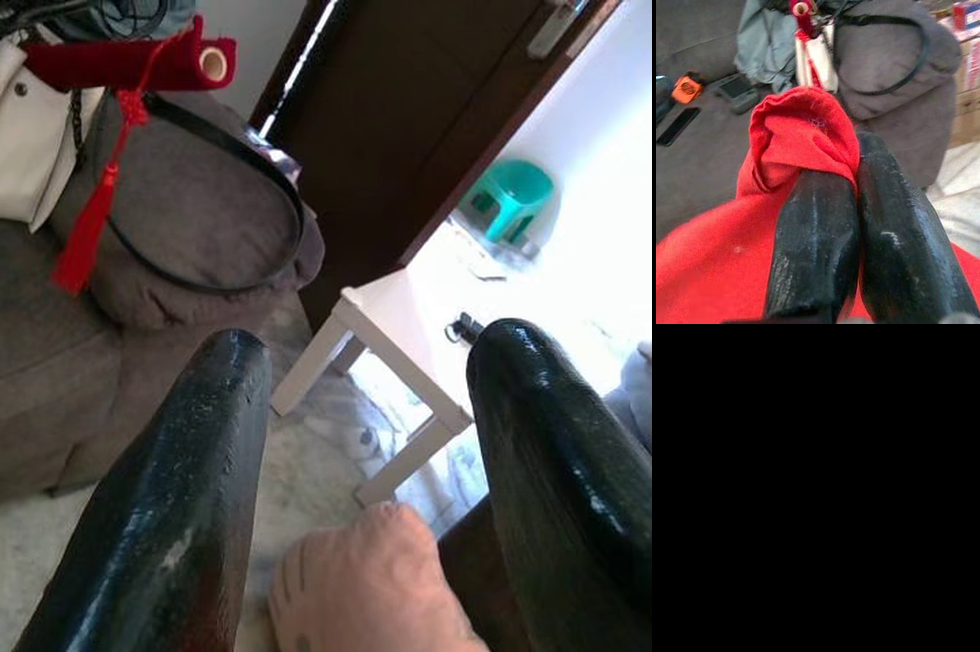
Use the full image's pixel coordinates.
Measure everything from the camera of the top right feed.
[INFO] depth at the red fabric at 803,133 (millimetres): 71
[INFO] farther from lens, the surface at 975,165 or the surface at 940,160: surface at 975,165
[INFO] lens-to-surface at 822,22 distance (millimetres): 775
